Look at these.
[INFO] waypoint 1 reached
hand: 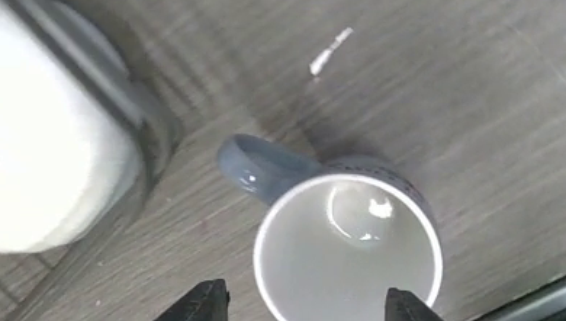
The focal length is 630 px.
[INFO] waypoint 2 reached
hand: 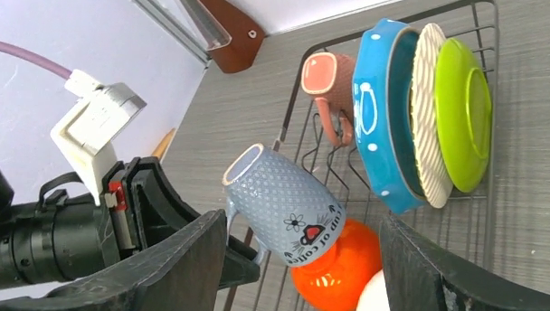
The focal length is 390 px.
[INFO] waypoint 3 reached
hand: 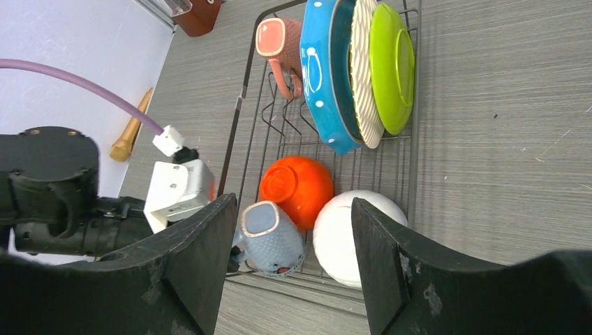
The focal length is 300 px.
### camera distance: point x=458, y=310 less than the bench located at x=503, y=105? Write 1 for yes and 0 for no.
1

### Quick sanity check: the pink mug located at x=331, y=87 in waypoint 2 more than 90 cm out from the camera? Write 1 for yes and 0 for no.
0

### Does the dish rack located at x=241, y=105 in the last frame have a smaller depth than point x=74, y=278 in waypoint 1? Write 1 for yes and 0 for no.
0

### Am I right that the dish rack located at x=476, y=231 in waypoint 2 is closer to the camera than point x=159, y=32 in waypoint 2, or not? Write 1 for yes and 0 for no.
1

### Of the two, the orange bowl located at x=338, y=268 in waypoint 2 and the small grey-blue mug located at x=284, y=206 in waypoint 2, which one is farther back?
the orange bowl

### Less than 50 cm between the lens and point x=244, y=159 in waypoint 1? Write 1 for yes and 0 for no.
1

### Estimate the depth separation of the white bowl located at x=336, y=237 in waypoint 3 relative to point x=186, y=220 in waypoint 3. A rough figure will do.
22 cm

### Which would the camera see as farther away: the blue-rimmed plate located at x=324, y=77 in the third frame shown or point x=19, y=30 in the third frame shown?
point x=19, y=30 in the third frame shown

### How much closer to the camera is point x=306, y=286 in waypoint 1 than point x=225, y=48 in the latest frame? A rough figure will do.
44 cm

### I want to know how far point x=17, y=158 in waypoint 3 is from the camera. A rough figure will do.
21 cm

